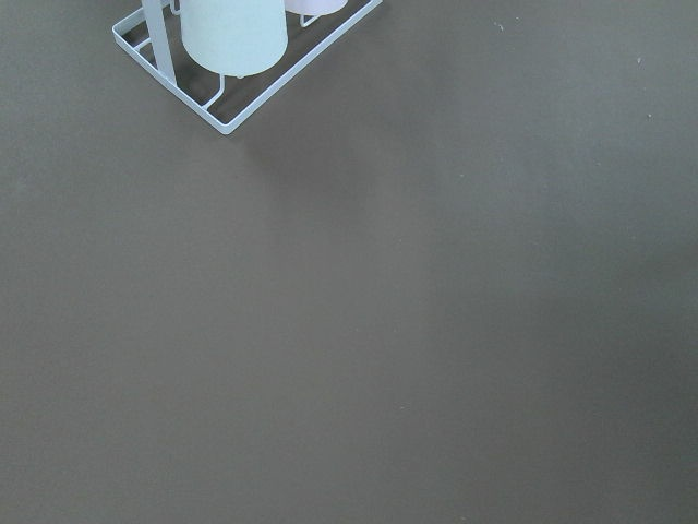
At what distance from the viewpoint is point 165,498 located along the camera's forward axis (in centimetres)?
33.9

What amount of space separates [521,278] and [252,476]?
10.74 inches

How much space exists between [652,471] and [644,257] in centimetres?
19.0

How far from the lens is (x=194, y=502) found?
342mm

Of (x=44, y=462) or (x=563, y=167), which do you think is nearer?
(x=44, y=462)

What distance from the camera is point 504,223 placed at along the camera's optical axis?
45.8 centimetres

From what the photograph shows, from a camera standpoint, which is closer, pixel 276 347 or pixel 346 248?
pixel 276 347

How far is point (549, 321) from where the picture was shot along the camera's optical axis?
0.438 meters

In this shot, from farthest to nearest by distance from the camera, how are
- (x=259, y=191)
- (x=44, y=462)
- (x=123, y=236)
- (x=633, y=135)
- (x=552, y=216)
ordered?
(x=633, y=135)
(x=552, y=216)
(x=259, y=191)
(x=123, y=236)
(x=44, y=462)

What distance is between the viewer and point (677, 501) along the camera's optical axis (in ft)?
1.360

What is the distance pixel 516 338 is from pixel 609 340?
89mm

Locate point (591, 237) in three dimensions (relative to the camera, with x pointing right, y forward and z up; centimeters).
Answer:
(22.6, 47.3, 2.6)

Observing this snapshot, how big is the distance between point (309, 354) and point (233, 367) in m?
0.056

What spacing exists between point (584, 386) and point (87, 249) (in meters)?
0.411

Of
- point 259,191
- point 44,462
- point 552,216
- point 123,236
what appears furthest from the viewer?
point 552,216

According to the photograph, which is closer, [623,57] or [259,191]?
[259,191]

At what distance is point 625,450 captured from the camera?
418 mm

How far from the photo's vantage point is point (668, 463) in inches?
16.64

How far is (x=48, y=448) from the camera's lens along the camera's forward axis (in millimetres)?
334

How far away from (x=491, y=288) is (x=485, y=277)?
0.034ft

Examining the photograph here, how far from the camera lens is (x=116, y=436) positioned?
344 millimetres

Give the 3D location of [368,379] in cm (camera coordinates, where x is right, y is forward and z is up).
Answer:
(1.4, 39.1, -8.8)

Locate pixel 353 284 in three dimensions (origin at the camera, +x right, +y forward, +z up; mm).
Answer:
(4, 411, -16)
